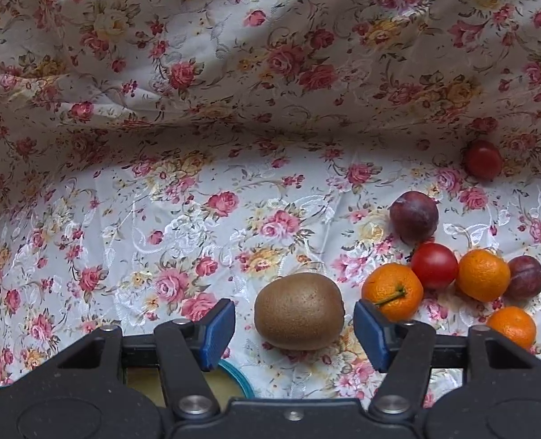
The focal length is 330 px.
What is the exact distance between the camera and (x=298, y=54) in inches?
9.08

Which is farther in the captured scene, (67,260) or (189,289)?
(67,260)

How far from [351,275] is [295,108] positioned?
14.8 centimetres

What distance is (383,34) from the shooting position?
0.668 ft

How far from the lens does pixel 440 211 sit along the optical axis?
0.258 metres

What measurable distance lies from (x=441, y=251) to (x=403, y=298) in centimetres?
4.8

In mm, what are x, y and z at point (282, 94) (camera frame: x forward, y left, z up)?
(267, -9, 105)

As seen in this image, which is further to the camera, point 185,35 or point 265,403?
point 185,35

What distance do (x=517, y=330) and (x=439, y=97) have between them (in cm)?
19.2

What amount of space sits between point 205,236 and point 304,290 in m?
0.104

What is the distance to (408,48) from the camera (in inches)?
8.09

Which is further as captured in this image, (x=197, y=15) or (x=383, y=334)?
(x=197, y=15)

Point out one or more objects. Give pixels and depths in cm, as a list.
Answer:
- fuzzy brown oval kiwi (299,310): 19.7 cm
- lone dark red tomato (483,160): 25.4 cm
- small glossy red tomato (434,266): 21.4 cm
- dark purple plum (414,217): 23.0 cm
- stemmed orange mandarin (392,293): 20.4 cm

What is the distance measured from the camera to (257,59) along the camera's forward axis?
0.228 meters

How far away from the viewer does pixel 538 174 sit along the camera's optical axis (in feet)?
0.832

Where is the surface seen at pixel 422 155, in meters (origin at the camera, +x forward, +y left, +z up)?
(0.288, -0.142, 0.061)

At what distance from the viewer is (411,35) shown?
198 millimetres

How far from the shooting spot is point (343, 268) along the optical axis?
0.247 m
